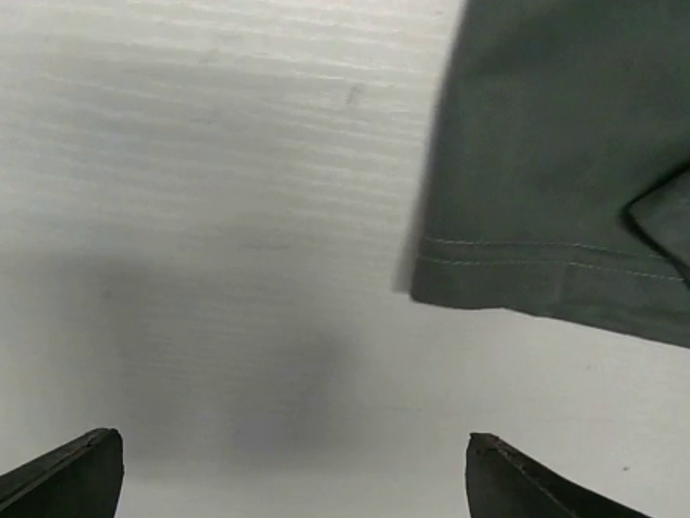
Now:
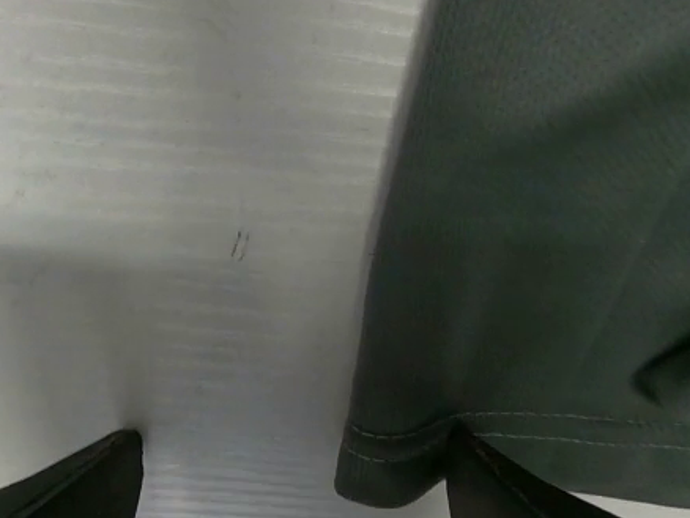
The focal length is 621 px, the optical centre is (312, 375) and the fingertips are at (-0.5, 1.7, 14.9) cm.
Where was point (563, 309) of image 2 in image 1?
[569, 153]
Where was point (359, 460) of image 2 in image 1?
[435, 264]
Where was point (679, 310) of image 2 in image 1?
[650, 157]
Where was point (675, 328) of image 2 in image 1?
[648, 171]
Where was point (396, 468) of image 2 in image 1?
[466, 271]
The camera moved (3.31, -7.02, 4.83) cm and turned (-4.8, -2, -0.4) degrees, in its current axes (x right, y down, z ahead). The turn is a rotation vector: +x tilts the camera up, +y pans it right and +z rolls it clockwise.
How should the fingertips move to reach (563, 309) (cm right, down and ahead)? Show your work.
Match in image 1: (569, 153)
Lens distortion: small
With the camera's turn undone = (569, 153) rotated by (4.8, 2, 0.4) degrees = (606, 90)
Disparity in y = 90 - 309 = -219 px
Pixels from centre = 90 - 375 = -285 px
Depth = (focal length * move down - pixels from centre * move ahead) / disparity = (621 * (-7.02) - (-285) * 4.83) / (-219) = (-4359.42 - (-1376.55)) / (-219) = -2982.87 / (-219) = 13.6 cm
Right of the camera = (x - centre x) * depth / focal length = (563 - 312) * 13.6 / 621 = 5.5 cm
Down from the camera = (y - centre y) * depth / focal length = (309 - 375) * 13.6 / 621 = -1.4 cm
Offset = (right, down, depth) - fingertips = (5.5, -1.4, 13.6) - (-0.5, 1.7, 14.9) = (6.0, -3.1, -1.3) cm
Between the fingers? no
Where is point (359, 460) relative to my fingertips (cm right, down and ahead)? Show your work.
Match in image 1: (435, 264)
Lens distortion: small
With the camera's turn undone = (435, 264) rotated by (4.8, 2, 0.4) degrees = (461, 209)
Disparity in y = 209 - 460 = -251 px
Pixels from centre = 209 - 375 = -166 px
Depth = (focal length * move down - pixels from centre * move ahead) / disparity = (621 * (-7.02) - (-166) * 4.83) / (-251) = (-4359.42 - (-801.78)) / (-251) = -3557.64 / (-251) = 14.2 cm
Right of the camera = (x - centre x) * depth / focal length = (359 - 312) * 14.2 / 621 = 1.1 cm
Down from the camera = (y - centre y) * depth / focal length = (460 - 375) * 14.2 / 621 = 1.9 cm
Offset = (right, down, depth) - fingertips = (1.1, 1.9, 14.2) - (-0.5, 1.7, 14.9) = (1.6, 0.2, -0.7) cm
Between the fingers? yes
